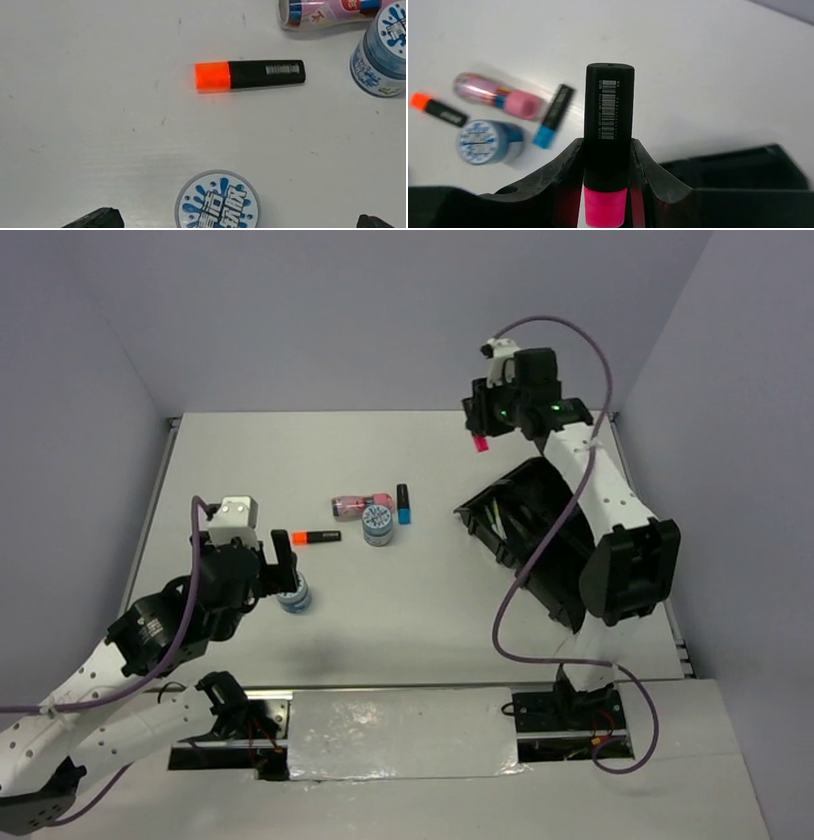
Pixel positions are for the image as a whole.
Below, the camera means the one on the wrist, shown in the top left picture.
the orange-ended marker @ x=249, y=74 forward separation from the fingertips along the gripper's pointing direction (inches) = 10
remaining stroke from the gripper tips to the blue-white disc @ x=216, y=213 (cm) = 10
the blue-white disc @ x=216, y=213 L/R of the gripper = left
